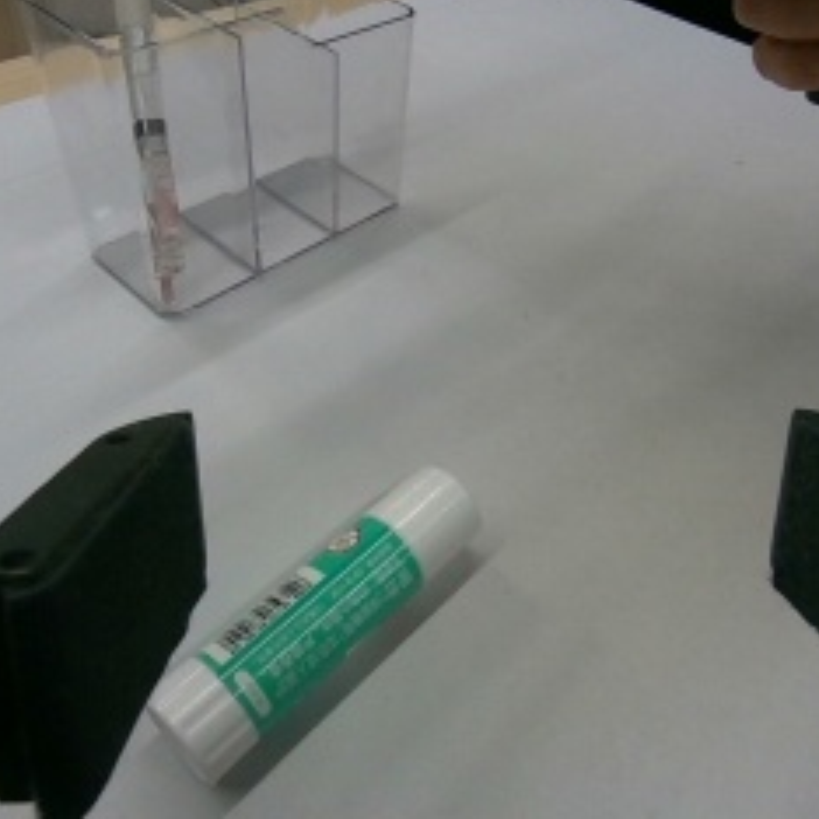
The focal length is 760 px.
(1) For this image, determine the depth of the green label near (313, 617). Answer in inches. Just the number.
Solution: 7.2
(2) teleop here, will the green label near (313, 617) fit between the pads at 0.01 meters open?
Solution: No.
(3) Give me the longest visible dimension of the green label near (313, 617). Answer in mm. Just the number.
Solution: 53
